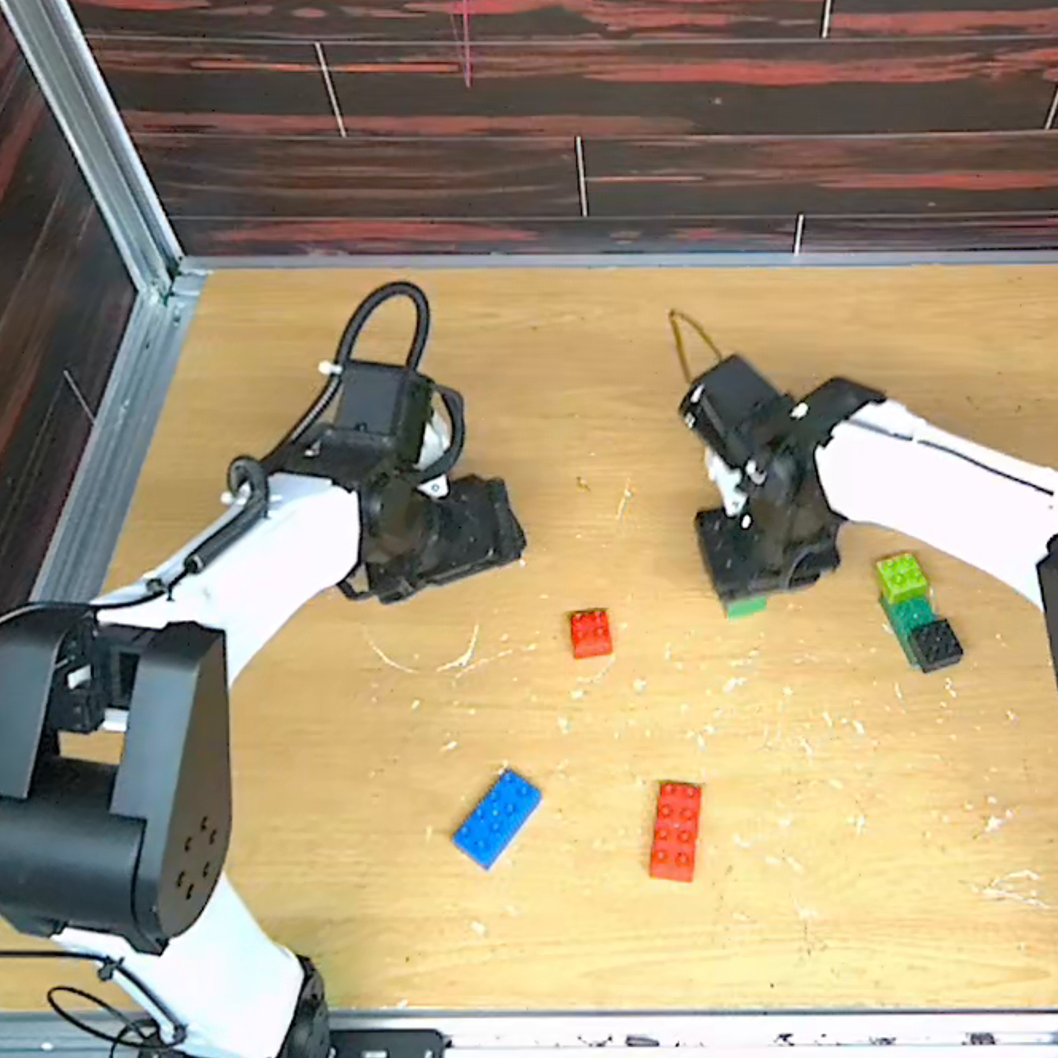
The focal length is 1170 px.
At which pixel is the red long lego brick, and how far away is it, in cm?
(673, 853), 83.4 cm
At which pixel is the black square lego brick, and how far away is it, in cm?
(934, 645), 91.6 cm
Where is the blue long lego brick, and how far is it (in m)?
(506, 805), 0.852 m
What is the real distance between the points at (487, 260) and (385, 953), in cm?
67.2
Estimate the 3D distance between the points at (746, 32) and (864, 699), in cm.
57.2
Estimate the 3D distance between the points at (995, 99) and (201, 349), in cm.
81.0
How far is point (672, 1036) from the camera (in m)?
0.78
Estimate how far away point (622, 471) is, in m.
1.06
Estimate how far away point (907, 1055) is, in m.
0.78
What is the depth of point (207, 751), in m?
0.49
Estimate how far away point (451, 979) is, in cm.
80.2
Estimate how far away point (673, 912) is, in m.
0.83
